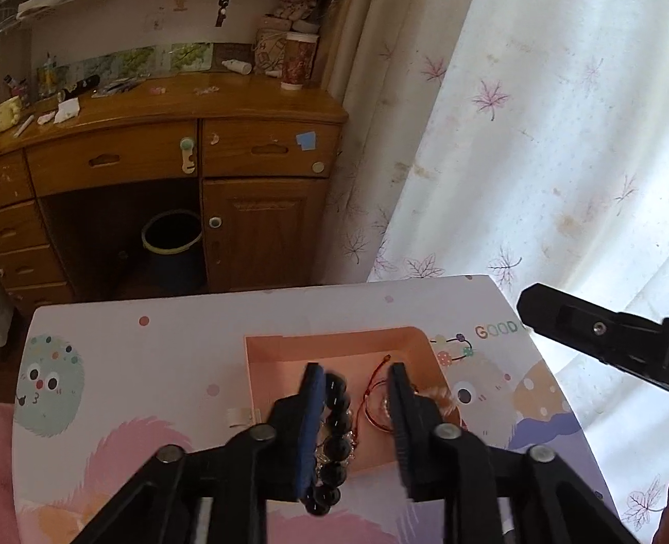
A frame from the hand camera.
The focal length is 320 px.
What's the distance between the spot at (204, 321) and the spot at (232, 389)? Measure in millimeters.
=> 86 millimeters.
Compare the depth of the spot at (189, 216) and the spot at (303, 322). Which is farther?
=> The spot at (189, 216).
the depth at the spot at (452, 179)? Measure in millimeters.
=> 475 millimeters.
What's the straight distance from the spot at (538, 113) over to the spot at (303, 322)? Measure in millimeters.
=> 444 millimeters.
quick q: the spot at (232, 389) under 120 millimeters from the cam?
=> No.
